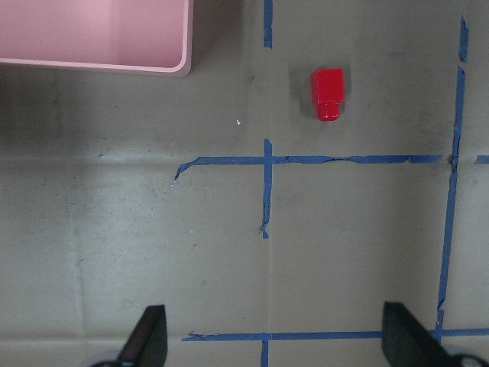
Question: Straight-line distance, gripper fingertips to the red block?
Answer: About 31.1cm

